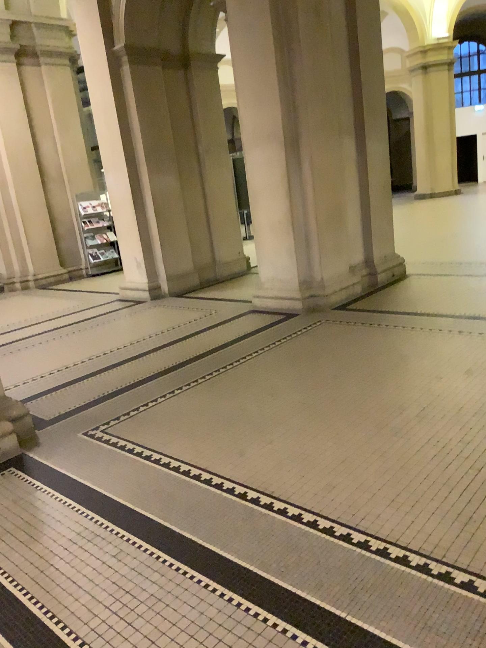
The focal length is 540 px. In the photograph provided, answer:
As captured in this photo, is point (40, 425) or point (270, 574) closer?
point (270, 574)

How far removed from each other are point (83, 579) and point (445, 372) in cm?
255

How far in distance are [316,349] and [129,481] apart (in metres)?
2.08

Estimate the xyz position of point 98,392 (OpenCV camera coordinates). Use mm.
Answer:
(-1079, 569, 4051)

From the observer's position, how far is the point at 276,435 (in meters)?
3.03

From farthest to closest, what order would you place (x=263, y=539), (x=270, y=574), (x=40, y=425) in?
(x=40, y=425), (x=263, y=539), (x=270, y=574)

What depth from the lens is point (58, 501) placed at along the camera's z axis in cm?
264

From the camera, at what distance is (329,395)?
346cm

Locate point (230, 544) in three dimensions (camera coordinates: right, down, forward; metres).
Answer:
(-0.05, 0.91, 2.16)

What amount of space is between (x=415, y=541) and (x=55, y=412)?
8.61 ft

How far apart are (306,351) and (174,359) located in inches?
44.0

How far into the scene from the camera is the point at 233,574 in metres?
1.99

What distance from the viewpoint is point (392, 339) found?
14.3ft

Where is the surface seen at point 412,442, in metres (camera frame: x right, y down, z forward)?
(0.87, 0.64, 2.73)

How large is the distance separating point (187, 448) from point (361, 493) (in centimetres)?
106

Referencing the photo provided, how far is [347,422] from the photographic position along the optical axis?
305 cm

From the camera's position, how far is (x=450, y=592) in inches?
69.7

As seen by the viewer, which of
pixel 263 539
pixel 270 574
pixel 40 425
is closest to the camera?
pixel 270 574

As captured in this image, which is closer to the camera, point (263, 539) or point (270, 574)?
point (270, 574)

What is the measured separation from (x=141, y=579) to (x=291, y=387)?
73.4 inches

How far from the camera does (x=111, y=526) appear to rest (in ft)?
7.82

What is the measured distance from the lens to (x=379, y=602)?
5.81 feet
